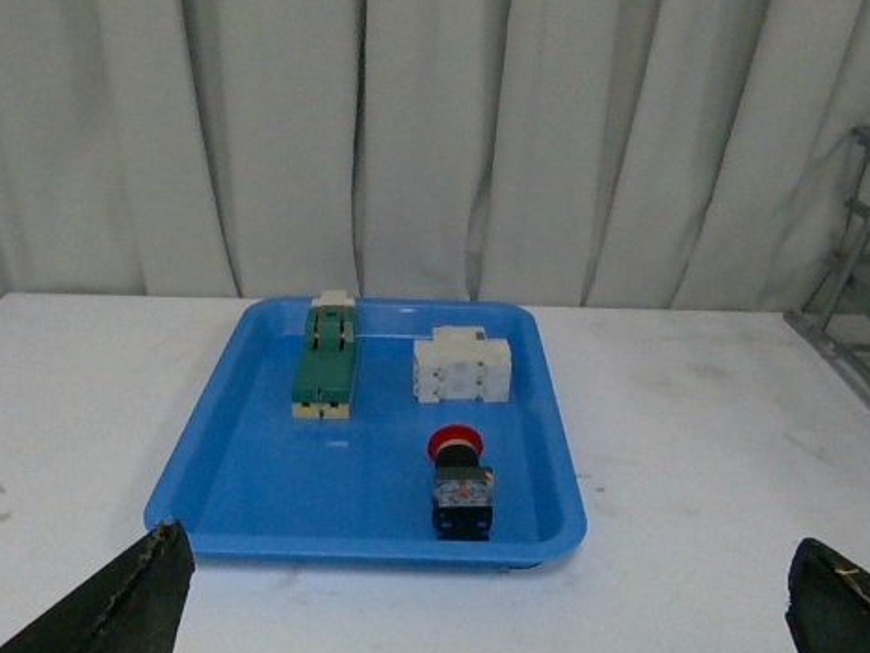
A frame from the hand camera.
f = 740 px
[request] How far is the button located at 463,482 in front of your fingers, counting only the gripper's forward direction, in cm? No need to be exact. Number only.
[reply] 29
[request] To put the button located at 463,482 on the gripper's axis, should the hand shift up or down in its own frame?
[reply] down
